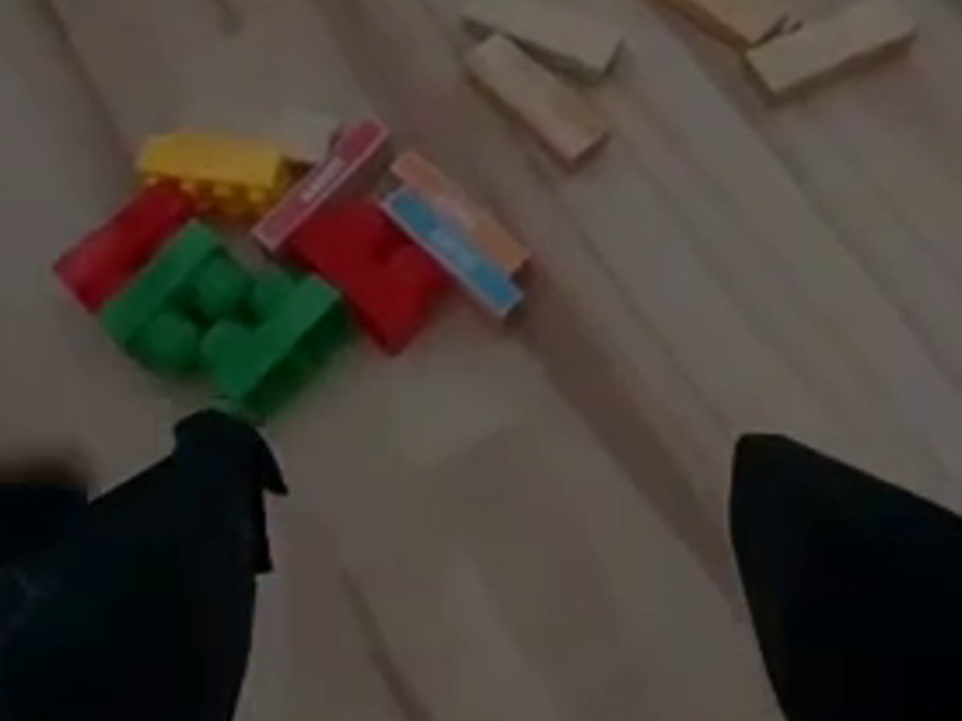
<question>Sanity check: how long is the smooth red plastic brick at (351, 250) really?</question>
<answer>Measured along its longest side, the smooth red plastic brick at (351, 250) is about 7.0 cm.</answer>
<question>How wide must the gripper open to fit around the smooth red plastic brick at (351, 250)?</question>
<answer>A grasp on the smooth red plastic brick at (351, 250) requires a jaw opening of about 3.9 cm.</answer>
